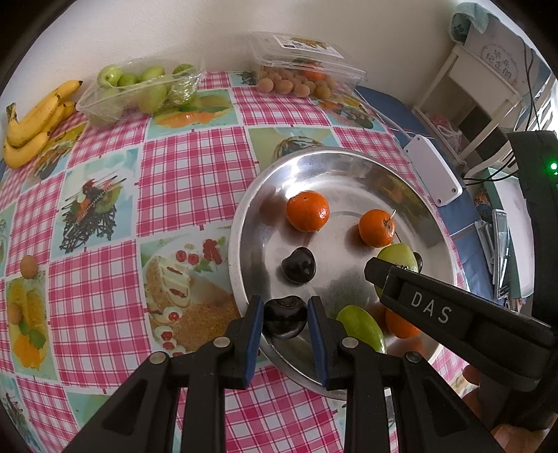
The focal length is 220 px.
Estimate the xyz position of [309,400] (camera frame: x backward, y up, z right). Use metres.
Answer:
(-0.138, -0.125, 0.022)

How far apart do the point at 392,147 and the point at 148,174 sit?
34.6cm

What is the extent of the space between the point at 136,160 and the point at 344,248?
0.241 metres

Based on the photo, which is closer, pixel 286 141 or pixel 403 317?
pixel 403 317

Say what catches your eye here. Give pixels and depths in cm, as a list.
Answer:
- table (181, 168): 19.0 cm

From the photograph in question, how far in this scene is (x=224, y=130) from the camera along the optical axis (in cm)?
21.9

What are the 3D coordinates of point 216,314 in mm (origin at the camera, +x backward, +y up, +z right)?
(-152, -53, -51)

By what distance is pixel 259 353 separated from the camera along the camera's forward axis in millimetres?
147

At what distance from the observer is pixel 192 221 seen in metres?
0.174

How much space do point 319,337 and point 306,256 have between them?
3.39 inches

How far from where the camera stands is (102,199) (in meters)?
0.159

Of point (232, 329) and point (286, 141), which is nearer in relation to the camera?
point (232, 329)

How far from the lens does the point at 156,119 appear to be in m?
0.207

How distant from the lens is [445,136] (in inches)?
15.25

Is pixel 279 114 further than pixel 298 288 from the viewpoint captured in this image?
Yes

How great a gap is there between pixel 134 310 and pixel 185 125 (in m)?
0.211

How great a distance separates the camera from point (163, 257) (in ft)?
0.515

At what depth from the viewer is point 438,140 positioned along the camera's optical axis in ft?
1.275
